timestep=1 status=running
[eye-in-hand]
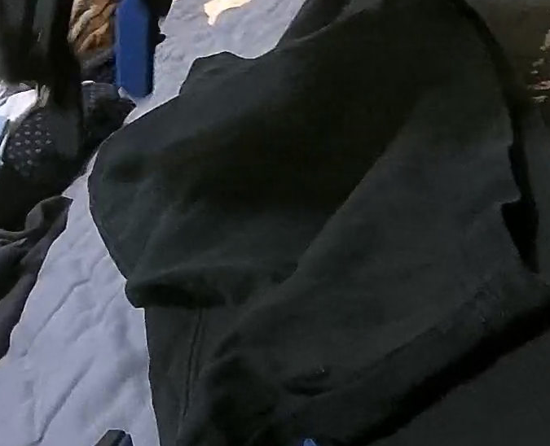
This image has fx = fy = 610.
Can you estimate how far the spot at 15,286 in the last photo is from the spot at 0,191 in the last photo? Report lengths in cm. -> approx. 21.3 cm
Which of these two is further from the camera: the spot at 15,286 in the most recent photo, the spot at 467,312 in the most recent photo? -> the spot at 15,286 in the most recent photo
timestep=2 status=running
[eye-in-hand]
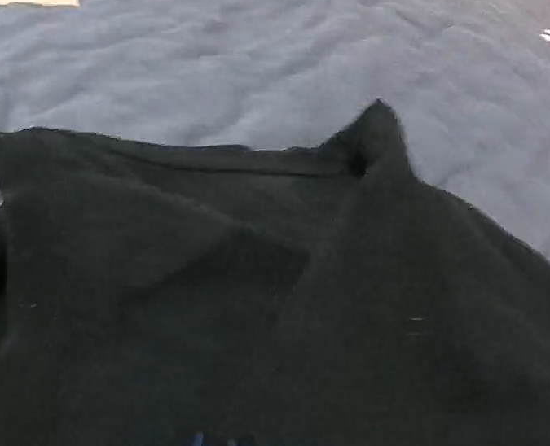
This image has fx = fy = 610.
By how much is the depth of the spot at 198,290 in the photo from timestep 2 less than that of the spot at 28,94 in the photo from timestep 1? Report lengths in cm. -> 53.0 cm
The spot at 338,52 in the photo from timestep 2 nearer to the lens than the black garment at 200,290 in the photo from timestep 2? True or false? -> false
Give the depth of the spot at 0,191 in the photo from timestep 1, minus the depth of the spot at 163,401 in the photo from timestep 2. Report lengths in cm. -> 47.5 cm
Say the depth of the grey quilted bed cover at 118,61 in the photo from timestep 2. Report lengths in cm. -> approx. 33.1 cm
